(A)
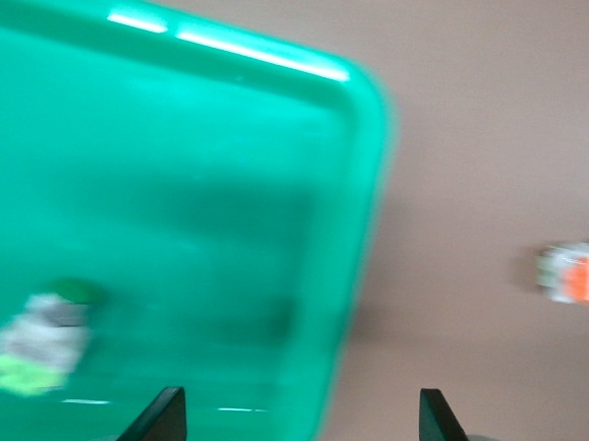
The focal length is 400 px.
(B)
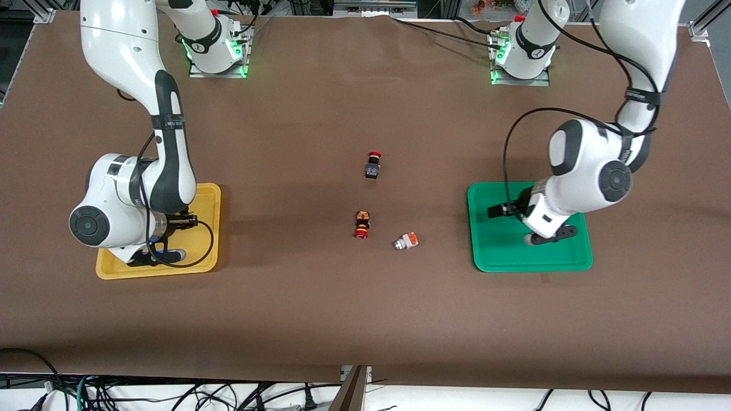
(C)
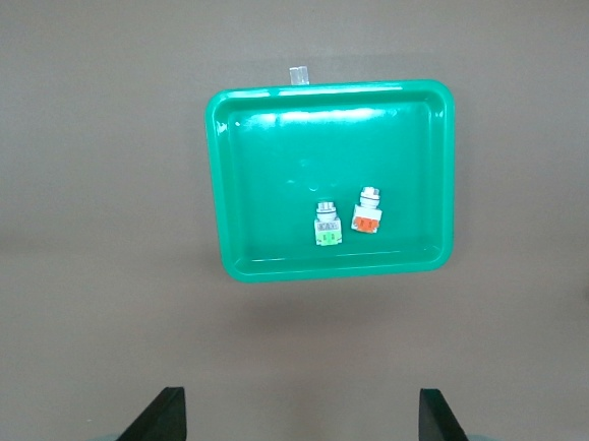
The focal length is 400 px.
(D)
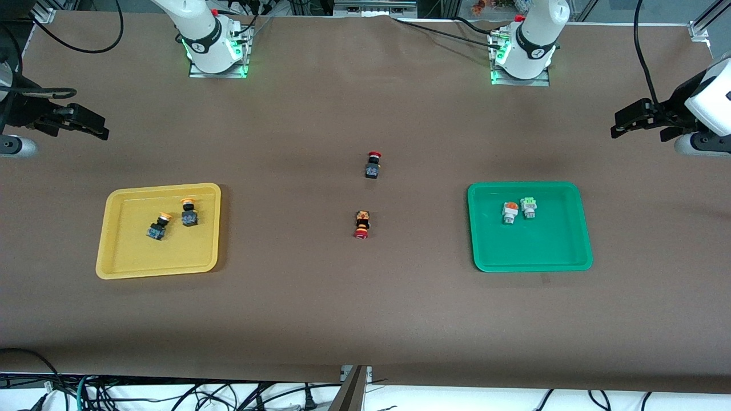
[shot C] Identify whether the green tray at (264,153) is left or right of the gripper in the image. Left.
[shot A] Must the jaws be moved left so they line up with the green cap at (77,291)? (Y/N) Y.
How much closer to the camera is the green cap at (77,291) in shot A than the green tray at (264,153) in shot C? 0.316 m.
